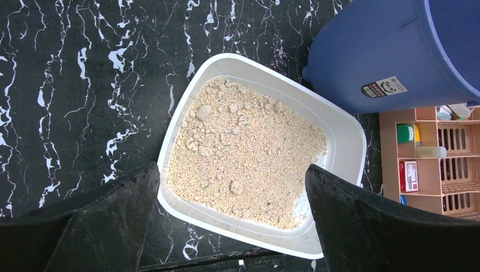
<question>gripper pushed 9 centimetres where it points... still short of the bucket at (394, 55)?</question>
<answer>yes</answer>
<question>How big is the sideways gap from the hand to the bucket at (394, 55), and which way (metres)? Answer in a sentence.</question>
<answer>The off-center distance of the bucket at (394, 55) from the gripper centerline is 0.208 metres to the right.</answer>
